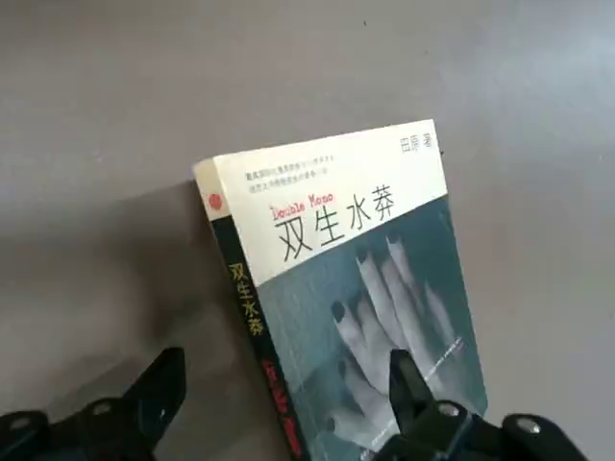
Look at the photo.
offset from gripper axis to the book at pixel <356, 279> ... Right 3.0 centimeters, then up 2.6 centimeters
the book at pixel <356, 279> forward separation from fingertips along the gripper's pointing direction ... 2.9 centimeters
